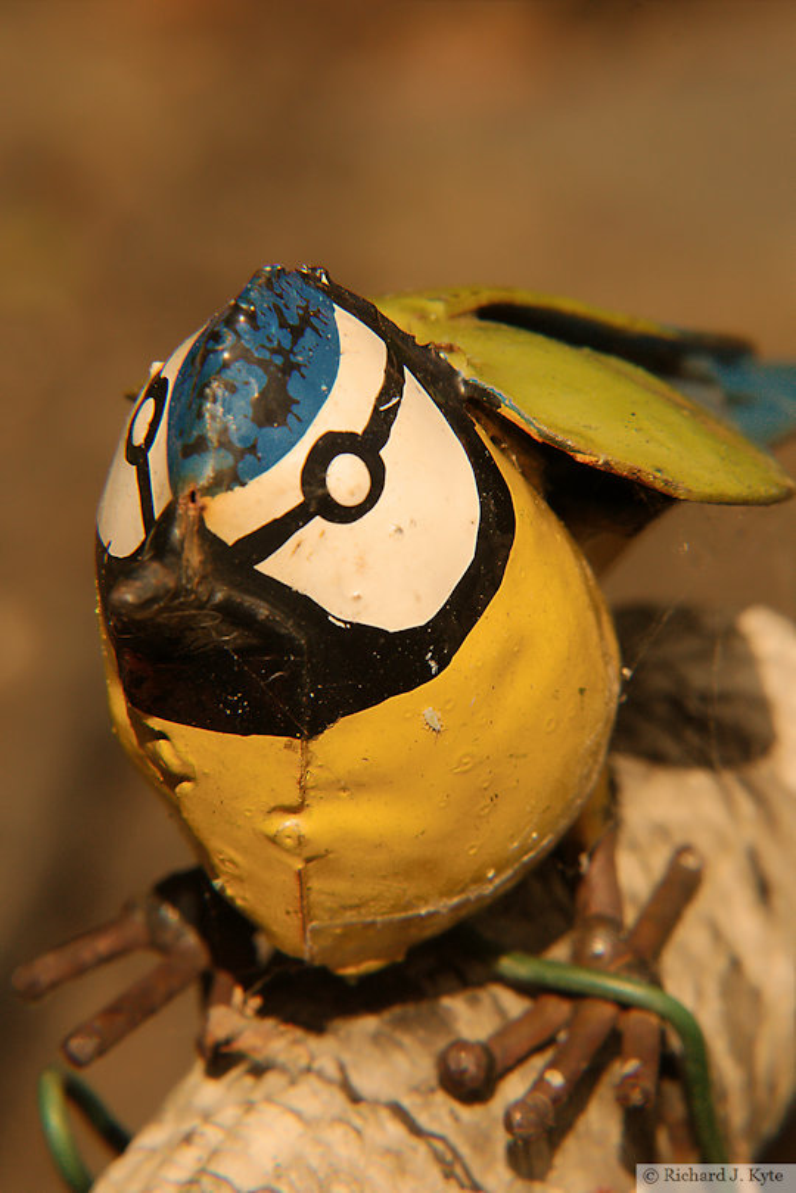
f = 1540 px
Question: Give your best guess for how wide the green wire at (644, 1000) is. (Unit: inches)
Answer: 0.1 inches

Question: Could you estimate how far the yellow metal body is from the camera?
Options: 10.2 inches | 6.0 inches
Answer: 6.0 inches

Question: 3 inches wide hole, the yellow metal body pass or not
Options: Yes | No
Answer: Yes

